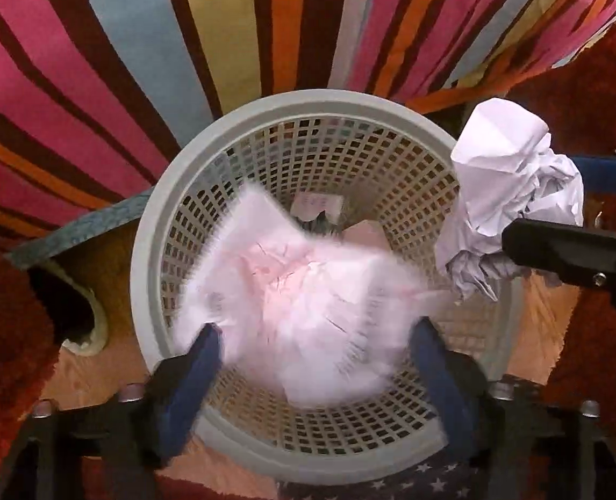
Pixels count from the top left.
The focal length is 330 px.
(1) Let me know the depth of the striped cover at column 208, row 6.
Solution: Approximately 12.3 cm.
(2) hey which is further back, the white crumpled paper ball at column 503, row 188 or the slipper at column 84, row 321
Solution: The slipper.
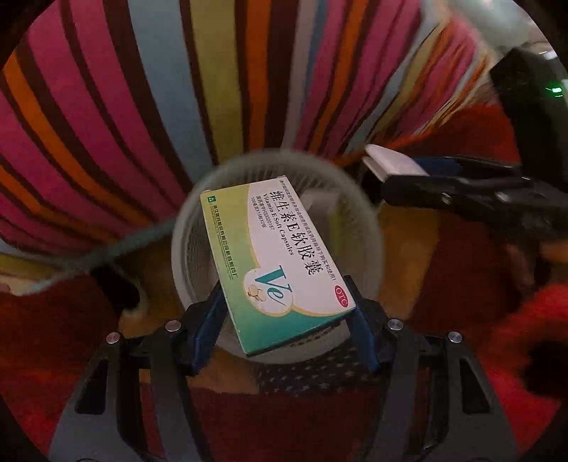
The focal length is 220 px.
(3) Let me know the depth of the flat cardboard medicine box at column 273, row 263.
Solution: Approximately 9.8 cm.
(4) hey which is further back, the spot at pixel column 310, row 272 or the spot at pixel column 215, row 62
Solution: The spot at pixel column 215, row 62.
